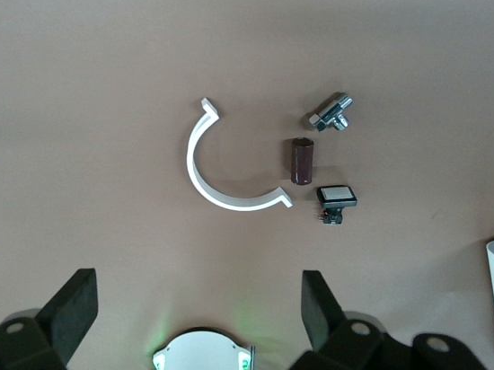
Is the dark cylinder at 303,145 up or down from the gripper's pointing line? up
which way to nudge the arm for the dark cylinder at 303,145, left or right right
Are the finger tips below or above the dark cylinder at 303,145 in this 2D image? below
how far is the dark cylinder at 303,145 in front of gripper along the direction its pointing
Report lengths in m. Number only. 0.305
